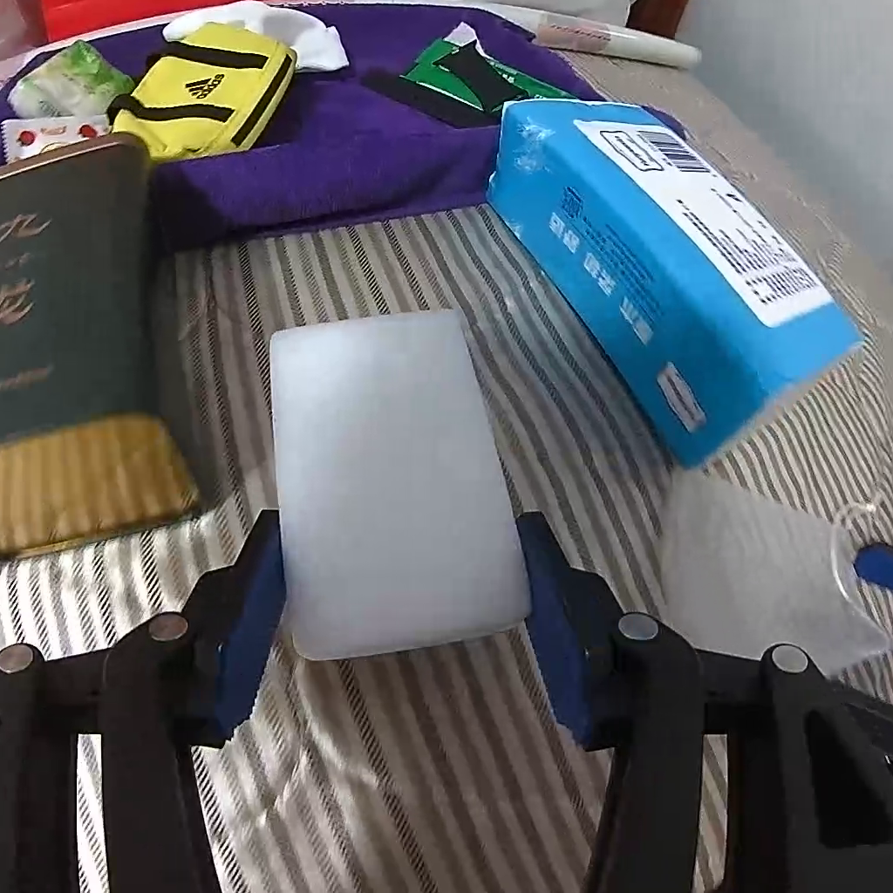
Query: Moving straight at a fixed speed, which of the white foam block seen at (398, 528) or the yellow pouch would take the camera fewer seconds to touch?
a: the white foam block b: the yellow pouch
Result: a: the white foam block
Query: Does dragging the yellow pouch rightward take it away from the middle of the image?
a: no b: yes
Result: a: no
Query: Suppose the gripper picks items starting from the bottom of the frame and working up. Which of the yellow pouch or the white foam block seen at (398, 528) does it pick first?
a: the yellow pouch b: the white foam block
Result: b: the white foam block
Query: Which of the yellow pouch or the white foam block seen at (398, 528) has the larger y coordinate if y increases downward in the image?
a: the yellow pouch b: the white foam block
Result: b: the white foam block
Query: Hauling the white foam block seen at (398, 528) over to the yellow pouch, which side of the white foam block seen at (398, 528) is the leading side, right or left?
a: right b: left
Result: b: left
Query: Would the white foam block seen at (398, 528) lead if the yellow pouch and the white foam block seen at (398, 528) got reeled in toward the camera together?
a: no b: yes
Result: b: yes
